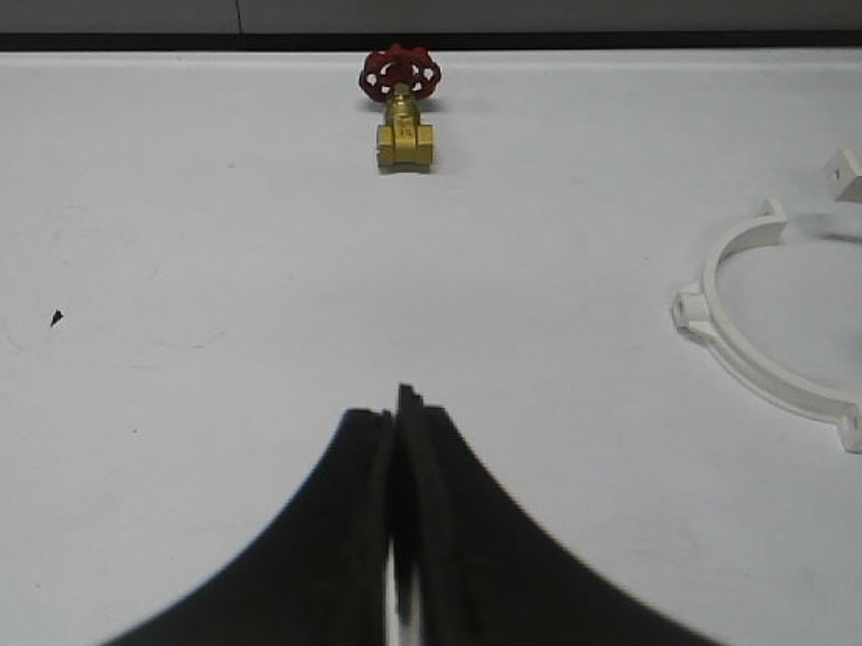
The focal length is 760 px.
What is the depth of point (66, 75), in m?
0.520
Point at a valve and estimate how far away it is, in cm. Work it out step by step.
Position in the image: (399, 77)
Endpoints: (400, 45), (400, 162)
Size in the image = 162 - 45 = 117 px
Real size ≈ 7.4 cm
Distance = focal length × real size / size in the image = 760 × 7.4 / 117 = 48.1 cm
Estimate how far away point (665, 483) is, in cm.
34.4
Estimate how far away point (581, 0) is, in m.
0.533
